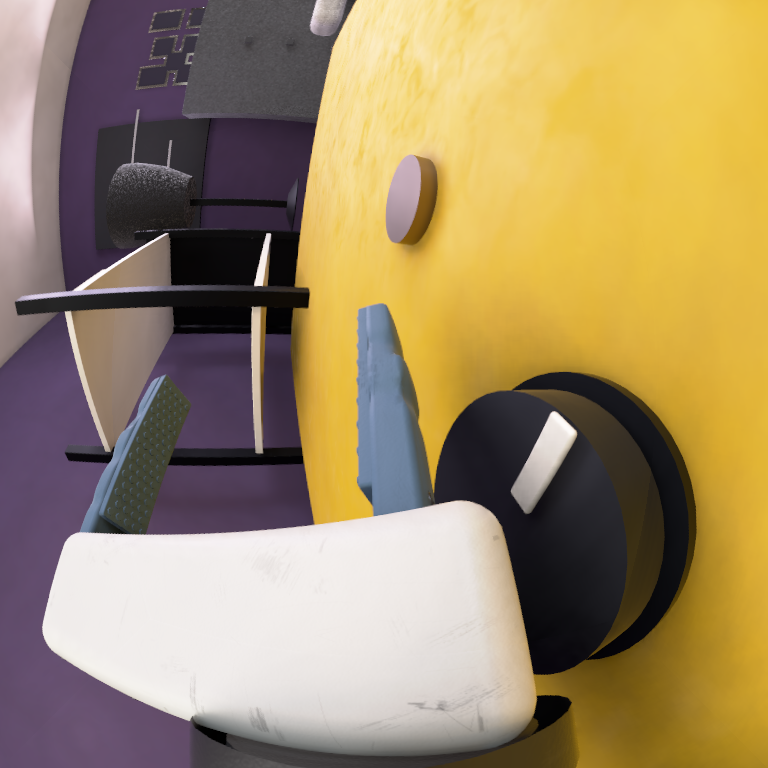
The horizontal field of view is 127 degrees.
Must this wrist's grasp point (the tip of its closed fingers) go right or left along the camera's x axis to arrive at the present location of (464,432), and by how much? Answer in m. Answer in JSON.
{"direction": "right", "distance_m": 0.032}

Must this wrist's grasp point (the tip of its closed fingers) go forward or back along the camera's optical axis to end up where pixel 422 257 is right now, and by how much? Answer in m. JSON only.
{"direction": "forward", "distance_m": 0.048}

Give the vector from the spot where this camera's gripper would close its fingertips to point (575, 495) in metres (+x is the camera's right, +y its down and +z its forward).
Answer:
(0.046, 0.043, -0.075)

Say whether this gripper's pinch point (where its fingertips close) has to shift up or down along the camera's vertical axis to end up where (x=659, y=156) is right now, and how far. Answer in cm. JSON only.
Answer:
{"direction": "up", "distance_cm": 3.5}

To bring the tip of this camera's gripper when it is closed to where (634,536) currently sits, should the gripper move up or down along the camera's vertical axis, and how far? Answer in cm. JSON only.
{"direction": "down", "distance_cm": 4.9}

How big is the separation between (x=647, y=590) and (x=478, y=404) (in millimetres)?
66

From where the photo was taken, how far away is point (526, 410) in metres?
0.076

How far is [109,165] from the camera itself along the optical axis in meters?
1.491

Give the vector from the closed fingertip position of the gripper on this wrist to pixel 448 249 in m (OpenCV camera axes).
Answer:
(0.038, -0.044, 0.021)

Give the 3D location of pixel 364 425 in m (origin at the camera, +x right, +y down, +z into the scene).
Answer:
(-0.005, 0.010, 0.085)

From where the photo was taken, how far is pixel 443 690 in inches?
1.27

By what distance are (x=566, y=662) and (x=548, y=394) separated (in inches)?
2.56

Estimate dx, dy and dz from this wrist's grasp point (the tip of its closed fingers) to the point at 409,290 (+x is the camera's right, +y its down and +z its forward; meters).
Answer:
(0.023, -0.035, 0.066)

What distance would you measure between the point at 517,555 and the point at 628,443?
39 mm

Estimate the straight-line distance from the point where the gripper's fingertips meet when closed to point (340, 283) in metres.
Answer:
0.279

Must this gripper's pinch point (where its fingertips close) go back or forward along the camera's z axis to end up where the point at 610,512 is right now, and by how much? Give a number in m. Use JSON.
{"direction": "back", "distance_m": 0.084}

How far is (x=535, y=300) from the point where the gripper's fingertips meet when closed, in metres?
0.065

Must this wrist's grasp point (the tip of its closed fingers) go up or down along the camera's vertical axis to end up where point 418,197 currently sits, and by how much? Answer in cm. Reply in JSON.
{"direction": "up", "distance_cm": 7.7}

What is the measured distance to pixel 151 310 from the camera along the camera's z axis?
43.11 inches

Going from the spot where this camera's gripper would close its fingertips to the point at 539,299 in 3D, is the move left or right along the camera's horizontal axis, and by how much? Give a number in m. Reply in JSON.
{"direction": "right", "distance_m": 0.057}
